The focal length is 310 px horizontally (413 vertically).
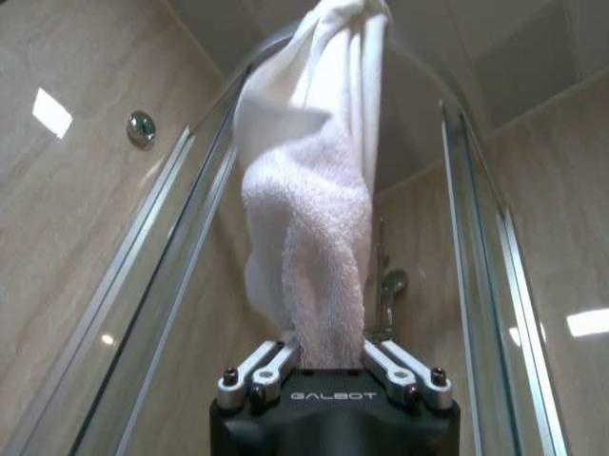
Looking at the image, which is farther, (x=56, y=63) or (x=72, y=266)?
(x=56, y=63)

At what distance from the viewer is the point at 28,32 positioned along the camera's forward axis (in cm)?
89.8

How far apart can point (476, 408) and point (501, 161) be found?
3.256 ft

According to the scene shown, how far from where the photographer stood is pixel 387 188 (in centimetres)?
157.9

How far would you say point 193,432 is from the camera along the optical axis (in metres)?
0.97

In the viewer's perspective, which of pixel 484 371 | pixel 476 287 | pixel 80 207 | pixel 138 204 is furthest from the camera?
pixel 138 204

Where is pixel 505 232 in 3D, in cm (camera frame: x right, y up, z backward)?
(69.0, 0.1, -105.5)

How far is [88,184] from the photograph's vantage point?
91.4 cm

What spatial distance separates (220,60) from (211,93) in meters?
0.12

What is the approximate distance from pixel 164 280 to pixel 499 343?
62.9cm

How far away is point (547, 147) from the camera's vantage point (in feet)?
3.68

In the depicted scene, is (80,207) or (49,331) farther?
(80,207)

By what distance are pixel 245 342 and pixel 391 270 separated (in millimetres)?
659

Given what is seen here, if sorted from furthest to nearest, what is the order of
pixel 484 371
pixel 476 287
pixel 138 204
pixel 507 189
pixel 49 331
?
pixel 507 189
pixel 138 204
pixel 49 331
pixel 476 287
pixel 484 371

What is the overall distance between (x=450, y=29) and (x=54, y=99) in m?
1.32

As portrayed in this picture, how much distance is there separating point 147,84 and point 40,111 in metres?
0.35

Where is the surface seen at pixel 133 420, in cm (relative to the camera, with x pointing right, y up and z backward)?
(-25.0, -20.5, -44.6)

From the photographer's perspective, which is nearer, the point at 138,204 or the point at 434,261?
the point at 138,204

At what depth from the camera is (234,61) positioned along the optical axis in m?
1.37

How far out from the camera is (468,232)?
0.69 m

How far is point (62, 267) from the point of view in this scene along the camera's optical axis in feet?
2.69

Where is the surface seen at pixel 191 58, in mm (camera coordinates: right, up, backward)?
(-492, 565, -1328)

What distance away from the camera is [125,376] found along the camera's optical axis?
0.49 meters
